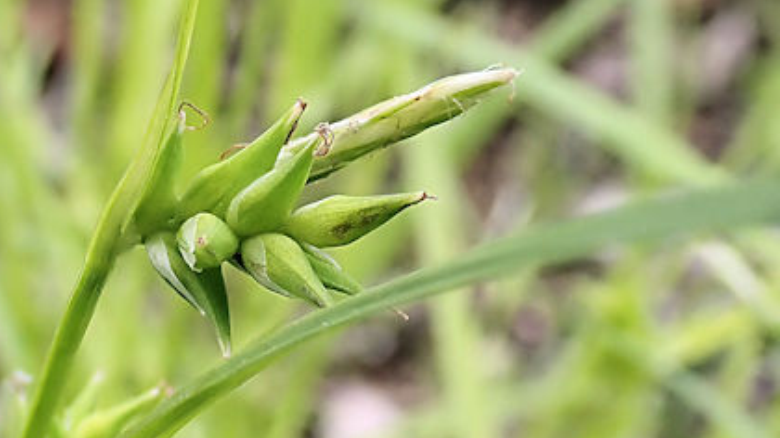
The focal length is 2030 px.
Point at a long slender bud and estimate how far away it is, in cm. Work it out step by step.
Position in the image: (396, 119)
Edge pixels: (283, 154), (515, 71)
Size in the image = √((515 - 283)² + (154 - 71)²) = 246 px
Actual size ≈ 1.3 cm
Distance = focal length · actual size / size in the image = 2030 · 1.3 / 246 = 10.7 cm
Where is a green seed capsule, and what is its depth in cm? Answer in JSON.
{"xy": [346, 218], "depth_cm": 11.3}
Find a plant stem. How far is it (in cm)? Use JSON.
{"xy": [54, 379], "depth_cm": 11.8}
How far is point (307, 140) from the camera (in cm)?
11.1
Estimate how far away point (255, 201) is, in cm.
11.3
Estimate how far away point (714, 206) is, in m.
0.10
